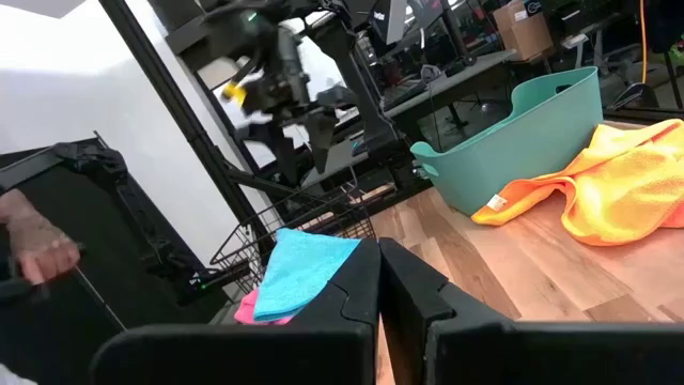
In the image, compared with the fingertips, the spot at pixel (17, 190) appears higher.
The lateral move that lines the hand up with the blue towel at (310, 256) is 2.6 in left.
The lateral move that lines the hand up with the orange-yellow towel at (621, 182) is 12.1 in right.
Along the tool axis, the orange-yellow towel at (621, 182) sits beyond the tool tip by 11.2 in.
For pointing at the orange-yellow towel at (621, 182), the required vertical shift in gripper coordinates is down.
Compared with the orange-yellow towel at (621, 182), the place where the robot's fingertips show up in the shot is lower.
